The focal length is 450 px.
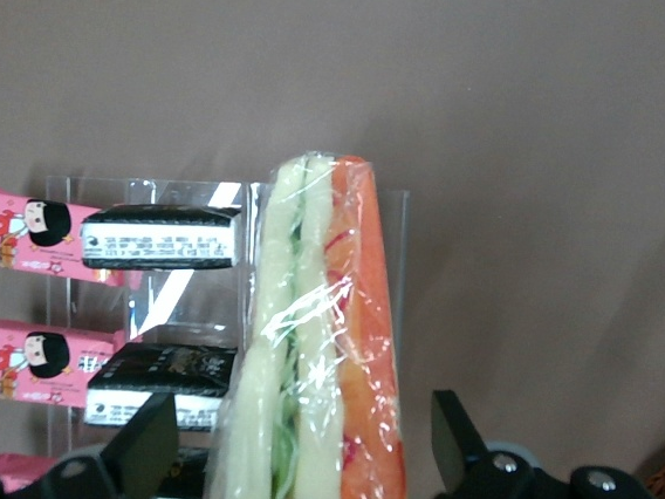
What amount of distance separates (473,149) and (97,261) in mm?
282

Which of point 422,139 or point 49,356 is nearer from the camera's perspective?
point 49,356

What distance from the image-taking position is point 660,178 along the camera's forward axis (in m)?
0.368

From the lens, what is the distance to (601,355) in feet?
1.255

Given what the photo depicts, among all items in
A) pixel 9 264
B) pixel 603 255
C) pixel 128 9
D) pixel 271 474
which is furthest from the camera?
pixel 603 255

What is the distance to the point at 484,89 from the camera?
1.168 feet

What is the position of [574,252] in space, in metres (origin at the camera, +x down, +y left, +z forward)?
(0.002, -0.201, 0.372)

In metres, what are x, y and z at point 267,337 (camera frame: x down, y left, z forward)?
(0.030, 0.022, 0.152)

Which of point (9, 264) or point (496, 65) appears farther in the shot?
point (496, 65)

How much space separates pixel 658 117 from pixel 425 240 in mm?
216

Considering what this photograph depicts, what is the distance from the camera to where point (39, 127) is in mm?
349

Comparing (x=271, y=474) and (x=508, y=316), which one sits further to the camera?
(x=508, y=316)

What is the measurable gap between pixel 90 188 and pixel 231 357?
0.196 meters

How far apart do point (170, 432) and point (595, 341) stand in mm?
366

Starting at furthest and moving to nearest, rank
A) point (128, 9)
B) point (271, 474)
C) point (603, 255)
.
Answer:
1. point (603, 255)
2. point (128, 9)
3. point (271, 474)

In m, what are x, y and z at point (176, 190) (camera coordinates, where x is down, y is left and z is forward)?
(-0.047, 0.124, 0.357)

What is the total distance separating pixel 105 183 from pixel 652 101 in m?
0.446

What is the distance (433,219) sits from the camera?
1.201 ft

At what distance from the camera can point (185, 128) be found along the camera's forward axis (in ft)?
1.157

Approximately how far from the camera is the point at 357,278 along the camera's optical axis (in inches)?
6.33

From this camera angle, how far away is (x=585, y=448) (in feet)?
1.283

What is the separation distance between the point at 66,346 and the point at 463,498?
298 millimetres

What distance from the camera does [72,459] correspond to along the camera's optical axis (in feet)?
0.334
